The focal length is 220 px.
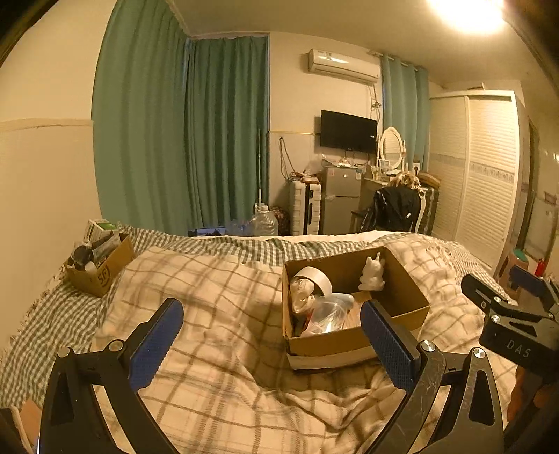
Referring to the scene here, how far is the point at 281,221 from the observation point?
218.9cm

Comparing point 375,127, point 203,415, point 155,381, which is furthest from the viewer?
point 375,127

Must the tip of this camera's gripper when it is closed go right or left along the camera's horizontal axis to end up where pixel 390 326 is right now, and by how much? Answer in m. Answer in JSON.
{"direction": "right", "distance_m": 0.054}

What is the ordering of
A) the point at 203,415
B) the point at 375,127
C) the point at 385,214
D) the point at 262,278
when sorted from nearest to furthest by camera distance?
1. the point at 203,415
2. the point at 262,278
3. the point at 385,214
4. the point at 375,127

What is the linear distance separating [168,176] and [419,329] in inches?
76.13

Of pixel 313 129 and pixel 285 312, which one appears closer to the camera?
pixel 285 312

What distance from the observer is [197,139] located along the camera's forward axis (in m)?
2.105

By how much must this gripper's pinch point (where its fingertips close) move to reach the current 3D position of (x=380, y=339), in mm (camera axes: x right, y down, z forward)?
(52, 13, -46)

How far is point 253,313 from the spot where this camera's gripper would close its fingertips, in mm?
296

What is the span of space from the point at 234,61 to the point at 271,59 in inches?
16.63

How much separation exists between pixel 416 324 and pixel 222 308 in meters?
0.323

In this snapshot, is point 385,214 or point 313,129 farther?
point 313,129

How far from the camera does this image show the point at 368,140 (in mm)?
2166

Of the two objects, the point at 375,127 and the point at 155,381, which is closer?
the point at 155,381

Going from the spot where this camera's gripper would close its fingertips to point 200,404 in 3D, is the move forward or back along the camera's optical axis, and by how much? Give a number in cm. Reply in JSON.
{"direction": "forward", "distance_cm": 5.0}

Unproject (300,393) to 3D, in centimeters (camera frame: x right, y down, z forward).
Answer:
(4.1, 22.0, 24.7)

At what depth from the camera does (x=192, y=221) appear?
2384mm

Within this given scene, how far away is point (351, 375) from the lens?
0.276 metres

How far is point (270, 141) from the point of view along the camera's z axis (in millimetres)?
2196

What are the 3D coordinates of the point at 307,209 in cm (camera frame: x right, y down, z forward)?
(35.2, -28.6, 206.5)

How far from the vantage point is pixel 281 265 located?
22.10 inches

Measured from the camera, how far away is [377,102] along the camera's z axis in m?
2.037

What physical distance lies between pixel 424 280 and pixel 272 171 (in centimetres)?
215.4

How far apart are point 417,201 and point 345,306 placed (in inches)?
56.37

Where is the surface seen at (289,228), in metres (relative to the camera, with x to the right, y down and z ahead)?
(0.185, -0.110, 2.252)

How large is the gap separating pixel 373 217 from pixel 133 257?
59.38 inches

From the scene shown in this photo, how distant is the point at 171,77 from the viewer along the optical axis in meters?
1.371
